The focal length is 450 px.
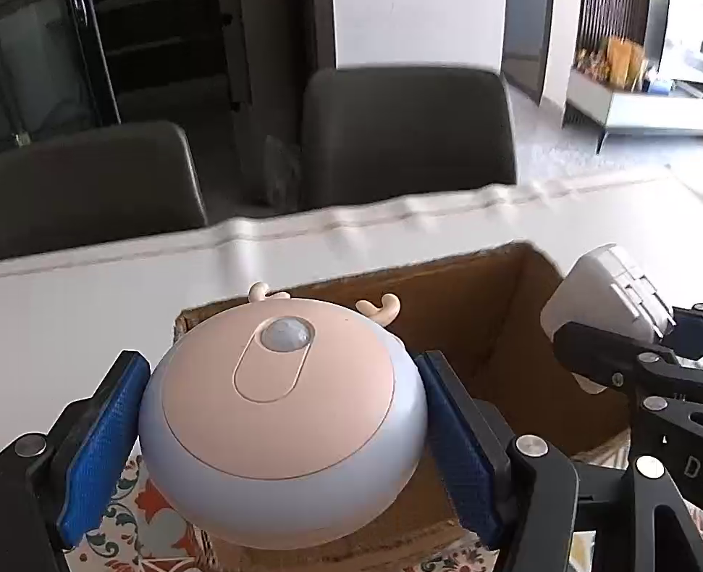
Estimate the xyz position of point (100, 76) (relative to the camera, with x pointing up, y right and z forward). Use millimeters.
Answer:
(650, -770, 1115)

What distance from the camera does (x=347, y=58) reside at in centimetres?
122.9

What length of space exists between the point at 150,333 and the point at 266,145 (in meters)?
1.321

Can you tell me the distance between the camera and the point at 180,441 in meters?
0.086

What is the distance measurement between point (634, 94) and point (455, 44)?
1543mm

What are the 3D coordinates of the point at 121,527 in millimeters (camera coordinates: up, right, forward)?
(-195, -168, 277)

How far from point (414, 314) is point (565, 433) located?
0.142 meters

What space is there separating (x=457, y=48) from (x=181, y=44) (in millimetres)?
2204

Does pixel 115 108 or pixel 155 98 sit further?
pixel 155 98

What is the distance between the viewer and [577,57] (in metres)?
2.225

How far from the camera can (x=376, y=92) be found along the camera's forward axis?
686mm

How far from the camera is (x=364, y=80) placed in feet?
2.219

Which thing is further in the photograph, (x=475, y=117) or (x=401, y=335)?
(x=475, y=117)

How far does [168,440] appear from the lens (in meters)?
0.086

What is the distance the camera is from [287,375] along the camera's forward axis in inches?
3.71

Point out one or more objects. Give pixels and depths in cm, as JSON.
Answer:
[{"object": "white table", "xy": [32, 316], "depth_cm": 42.3}, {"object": "open cardboard box", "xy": [517, 316], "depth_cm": 31.3}]

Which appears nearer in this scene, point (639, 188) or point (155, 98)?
point (639, 188)

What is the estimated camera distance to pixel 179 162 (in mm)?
536
